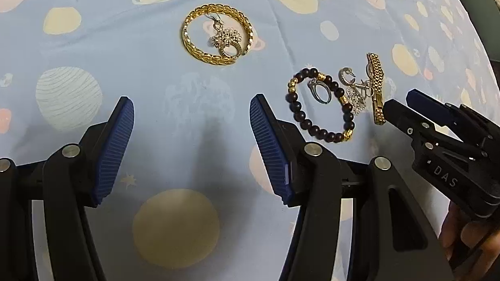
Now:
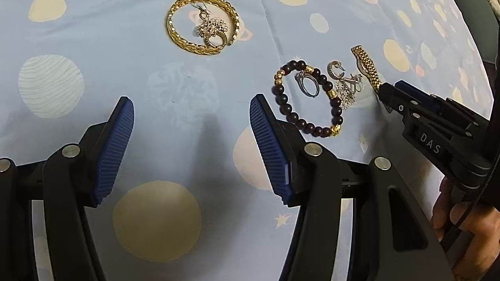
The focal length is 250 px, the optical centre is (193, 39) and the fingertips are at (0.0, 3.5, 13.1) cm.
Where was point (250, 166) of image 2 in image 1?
[261, 172]
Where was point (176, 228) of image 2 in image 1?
[193, 234]
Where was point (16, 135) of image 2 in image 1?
[33, 147]
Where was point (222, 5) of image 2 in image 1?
[235, 15]
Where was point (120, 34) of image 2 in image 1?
[136, 46]
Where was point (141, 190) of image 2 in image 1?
[160, 198]
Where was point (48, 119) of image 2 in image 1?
[65, 131]
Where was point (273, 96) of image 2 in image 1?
[287, 103]
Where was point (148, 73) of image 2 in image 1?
[165, 85]
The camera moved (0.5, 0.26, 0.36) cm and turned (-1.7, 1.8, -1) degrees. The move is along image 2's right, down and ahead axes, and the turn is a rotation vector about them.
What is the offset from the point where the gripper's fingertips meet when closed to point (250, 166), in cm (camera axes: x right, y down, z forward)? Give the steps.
Same point in image 1: (261, 172)
Lens distortion: too large to triangulate
Depth ≈ 14.3 cm
Right of the camera ≈ 3.7 cm
Down from the camera ≈ 8.1 cm
Offset = (right, down, depth) - fingertips = (3.7, 8.1, 14.3) - (0.0, 3.5, 13.1) = (3.7, 4.6, 1.2) cm
Is that point where the fingertips would close? no
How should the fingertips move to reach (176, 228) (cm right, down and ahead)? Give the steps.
Same point in image 1: (193, 234)
Lens distortion: too large to triangulate
Depth ≈ 11.5 cm
Right of the camera ≈ -1.0 cm
Down from the camera ≈ 10.9 cm
Offset = (right, down, depth) - fingertips = (-1.0, 10.9, 11.5) - (0.0, 3.5, 13.1) = (-1.0, 7.4, -1.6) cm
Is that point where the fingertips would close? no
